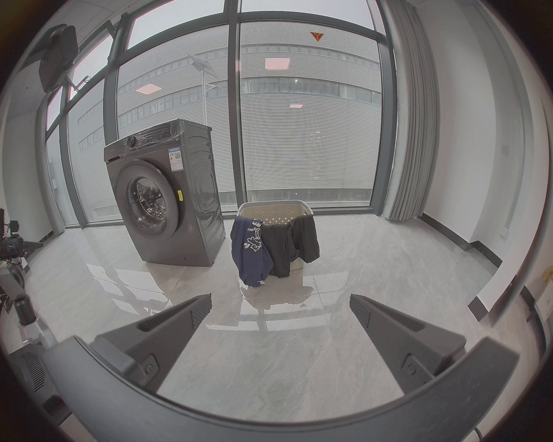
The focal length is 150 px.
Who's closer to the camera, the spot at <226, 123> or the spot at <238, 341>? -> spot at <238, 341>
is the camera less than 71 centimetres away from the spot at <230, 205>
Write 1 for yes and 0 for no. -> 0
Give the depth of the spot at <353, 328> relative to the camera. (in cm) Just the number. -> 52
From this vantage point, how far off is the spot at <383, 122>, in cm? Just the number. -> 119
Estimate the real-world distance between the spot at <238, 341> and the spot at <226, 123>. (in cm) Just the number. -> 154
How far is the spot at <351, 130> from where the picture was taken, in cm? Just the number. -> 126
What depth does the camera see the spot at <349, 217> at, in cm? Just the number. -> 150
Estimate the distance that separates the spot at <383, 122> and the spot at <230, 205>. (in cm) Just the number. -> 184
